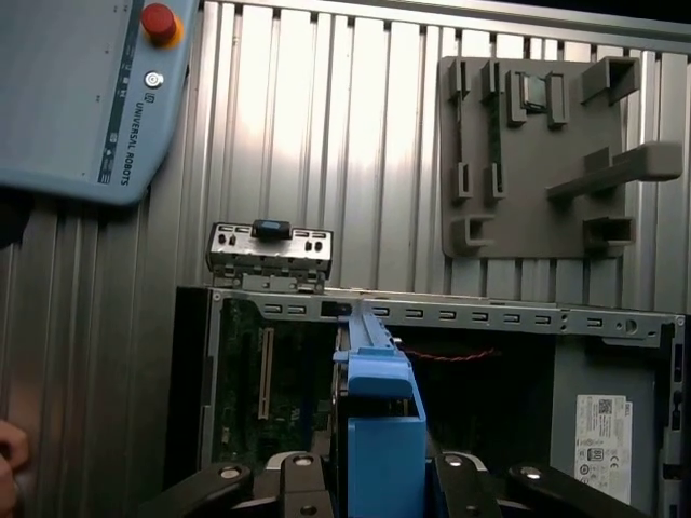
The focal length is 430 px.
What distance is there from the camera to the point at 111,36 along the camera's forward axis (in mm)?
404

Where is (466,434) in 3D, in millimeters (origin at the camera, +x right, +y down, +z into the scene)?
(119, 166, 417)

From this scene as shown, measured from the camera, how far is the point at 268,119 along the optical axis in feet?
1.466

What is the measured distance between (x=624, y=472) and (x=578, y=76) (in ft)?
1.316

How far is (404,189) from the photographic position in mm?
457

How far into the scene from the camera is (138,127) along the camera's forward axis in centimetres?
40.0

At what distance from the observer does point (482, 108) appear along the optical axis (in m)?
0.458

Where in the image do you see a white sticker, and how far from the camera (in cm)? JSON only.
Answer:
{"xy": [601, 441], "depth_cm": 30.2}

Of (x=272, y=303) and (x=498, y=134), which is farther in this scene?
(x=498, y=134)

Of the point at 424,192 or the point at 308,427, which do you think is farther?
the point at 424,192

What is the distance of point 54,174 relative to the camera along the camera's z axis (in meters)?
0.396

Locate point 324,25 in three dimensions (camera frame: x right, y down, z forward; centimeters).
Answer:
(-2.3, -25.7, 45.5)

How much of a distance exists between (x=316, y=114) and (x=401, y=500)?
41.0 cm

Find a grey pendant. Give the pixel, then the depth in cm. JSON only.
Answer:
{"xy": [86, 86], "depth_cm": 40.2}

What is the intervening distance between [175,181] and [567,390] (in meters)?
0.398

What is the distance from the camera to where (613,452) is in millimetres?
302

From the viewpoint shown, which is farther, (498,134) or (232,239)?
(498,134)

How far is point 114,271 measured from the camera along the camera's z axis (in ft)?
1.405

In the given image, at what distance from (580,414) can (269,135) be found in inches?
14.77
